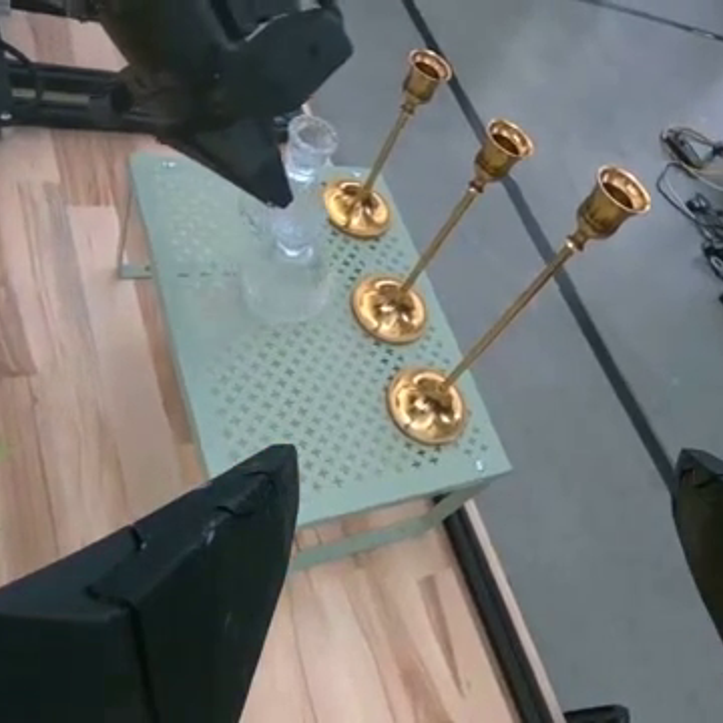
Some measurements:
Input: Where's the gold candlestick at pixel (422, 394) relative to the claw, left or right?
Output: Left, judging by the image.
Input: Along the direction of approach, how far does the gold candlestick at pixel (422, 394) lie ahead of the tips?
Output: Still 37 centimeters.
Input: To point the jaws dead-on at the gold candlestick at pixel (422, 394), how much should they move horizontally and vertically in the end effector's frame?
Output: The gripper should go 1 centimeter to the left and 14 centimeters down.
